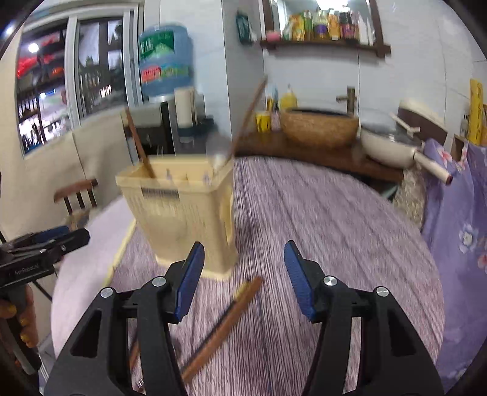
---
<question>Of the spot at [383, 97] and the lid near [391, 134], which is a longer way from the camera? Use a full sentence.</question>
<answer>Comparing the spot at [383, 97] with the lid near [391, 134], the object at greater depth is the spot at [383, 97].</answer>
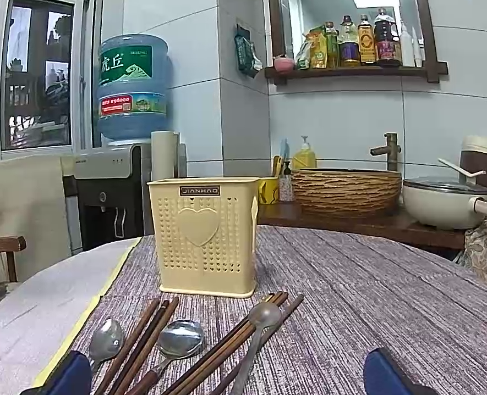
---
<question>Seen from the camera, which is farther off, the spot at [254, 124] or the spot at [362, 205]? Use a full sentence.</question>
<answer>Comparing the spot at [362, 205] and the spot at [254, 124], the more distant object is the spot at [254, 124].</answer>
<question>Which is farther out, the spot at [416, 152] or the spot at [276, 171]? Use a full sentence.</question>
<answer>In terms of distance to the camera, between the spot at [416, 152] and the spot at [276, 171] the larger belongs to the spot at [276, 171].</answer>
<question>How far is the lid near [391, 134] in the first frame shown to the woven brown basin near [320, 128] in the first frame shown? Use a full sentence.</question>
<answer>The actual distance between the lid near [391, 134] in the first frame shown and the woven brown basin near [320, 128] in the first frame shown is close to 0.294m.</answer>
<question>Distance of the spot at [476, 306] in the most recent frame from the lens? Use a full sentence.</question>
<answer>The spot at [476, 306] in the most recent frame sits 0.363m from the camera.</answer>
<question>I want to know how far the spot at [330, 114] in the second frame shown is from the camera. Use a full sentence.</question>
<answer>The distance between the lens and the spot at [330, 114] in the second frame shown is 1.380m.</answer>
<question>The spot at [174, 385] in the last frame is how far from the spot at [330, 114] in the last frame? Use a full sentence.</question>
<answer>The spot at [174, 385] in the last frame lies at a distance from the spot at [330, 114] in the last frame of about 1.318m.</answer>
